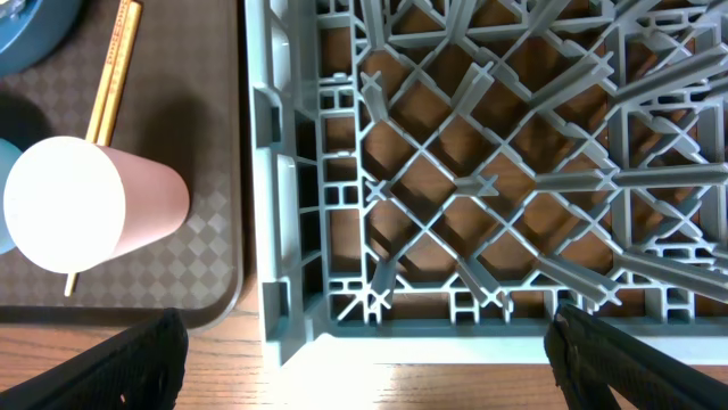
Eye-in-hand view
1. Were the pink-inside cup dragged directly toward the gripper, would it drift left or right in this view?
right
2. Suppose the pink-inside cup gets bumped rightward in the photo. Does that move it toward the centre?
yes
